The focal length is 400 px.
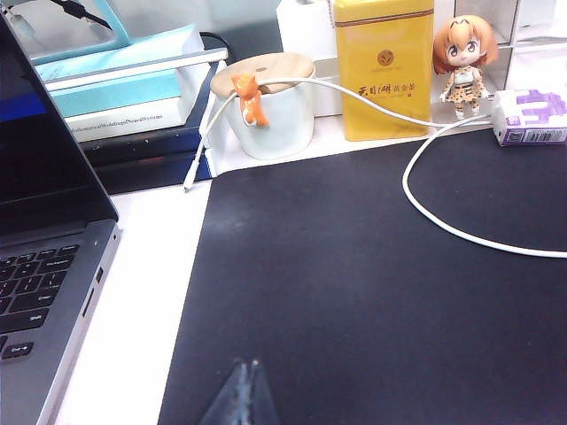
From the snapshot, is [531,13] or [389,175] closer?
[389,175]

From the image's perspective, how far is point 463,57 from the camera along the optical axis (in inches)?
14.70

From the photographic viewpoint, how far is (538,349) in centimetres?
20.9

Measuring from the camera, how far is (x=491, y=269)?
25.5 centimetres

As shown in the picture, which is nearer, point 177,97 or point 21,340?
point 21,340

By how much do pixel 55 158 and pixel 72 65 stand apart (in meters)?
0.205

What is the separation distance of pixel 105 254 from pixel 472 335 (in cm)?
26.5

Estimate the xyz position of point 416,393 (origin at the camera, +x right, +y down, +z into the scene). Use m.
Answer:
(0.064, 0.091, 0.202)

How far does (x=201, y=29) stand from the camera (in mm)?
588

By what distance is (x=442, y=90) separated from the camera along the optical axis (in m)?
0.406

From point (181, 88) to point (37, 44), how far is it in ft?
0.877

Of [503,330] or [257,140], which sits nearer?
[503,330]

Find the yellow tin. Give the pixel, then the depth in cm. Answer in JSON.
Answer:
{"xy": [383, 66], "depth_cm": 36.7}

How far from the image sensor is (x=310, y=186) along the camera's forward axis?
363 millimetres

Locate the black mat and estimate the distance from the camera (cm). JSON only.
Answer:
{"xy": [372, 292], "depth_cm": 25.6}

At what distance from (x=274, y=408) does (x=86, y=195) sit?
23.4 centimetres

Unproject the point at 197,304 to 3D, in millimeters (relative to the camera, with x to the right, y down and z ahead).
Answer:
(-62, 63, 273)

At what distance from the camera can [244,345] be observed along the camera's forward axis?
24.1 centimetres

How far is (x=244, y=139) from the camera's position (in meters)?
0.408
